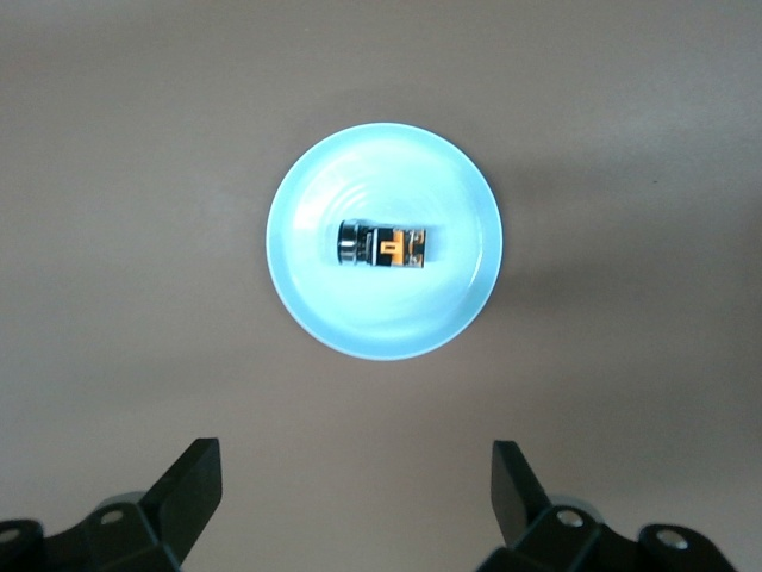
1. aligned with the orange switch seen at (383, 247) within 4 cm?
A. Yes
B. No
B. No
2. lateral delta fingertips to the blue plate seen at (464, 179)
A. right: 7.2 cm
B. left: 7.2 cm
A. right: 7.2 cm
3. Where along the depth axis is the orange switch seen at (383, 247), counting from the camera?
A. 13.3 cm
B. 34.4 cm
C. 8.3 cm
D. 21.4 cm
B. 34.4 cm
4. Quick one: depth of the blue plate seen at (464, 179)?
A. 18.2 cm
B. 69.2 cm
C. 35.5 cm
C. 35.5 cm
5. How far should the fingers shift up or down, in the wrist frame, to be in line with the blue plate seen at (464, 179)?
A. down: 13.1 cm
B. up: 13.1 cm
B. up: 13.1 cm
